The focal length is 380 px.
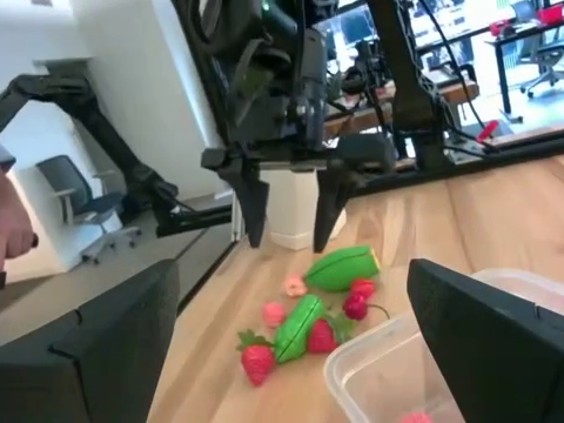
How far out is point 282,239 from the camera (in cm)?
62.5

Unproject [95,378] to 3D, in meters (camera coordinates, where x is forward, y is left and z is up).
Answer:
(0.060, 0.030, -0.027)

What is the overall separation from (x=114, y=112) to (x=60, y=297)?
218.5 cm

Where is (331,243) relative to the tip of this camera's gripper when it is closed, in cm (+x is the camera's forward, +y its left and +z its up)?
(48.6, -7.0, -3.1)

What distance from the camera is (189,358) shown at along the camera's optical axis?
1.399ft

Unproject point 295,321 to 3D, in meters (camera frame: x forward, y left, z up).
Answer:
(0.393, -0.013, -0.113)

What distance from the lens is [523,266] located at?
0.396 metres

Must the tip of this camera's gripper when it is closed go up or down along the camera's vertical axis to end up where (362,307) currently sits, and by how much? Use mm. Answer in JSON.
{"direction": "down", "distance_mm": 81}

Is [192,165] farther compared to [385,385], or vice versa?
[192,165]

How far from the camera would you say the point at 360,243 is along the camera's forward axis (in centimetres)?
56.3

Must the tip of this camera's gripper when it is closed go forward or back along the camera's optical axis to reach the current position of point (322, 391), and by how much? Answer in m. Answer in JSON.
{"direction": "forward", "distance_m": 0.216}

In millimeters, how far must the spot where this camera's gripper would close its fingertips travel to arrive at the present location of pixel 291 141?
243

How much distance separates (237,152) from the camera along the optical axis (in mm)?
372

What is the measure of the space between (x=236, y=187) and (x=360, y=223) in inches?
12.24

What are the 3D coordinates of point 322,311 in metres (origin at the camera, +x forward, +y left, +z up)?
(0.413, -0.043, -0.108)

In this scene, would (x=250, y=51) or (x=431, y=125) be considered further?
(x=431, y=125)

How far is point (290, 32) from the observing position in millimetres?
316

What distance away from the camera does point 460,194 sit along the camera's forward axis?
61.2 cm

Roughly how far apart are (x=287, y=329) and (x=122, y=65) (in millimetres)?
4345

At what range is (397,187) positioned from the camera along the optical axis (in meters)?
0.730

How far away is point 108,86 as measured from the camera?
4.135 m

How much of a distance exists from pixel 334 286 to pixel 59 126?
13.644 feet

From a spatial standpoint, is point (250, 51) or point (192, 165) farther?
point (192, 165)

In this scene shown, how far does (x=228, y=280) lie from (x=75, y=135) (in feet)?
13.194

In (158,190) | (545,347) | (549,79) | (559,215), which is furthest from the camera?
(549,79)

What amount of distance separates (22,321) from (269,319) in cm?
316.5

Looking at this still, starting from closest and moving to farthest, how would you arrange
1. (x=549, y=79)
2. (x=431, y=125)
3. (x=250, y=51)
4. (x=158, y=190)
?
(x=250, y=51) < (x=431, y=125) < (x=158, y=190) < (x=549, y=79)
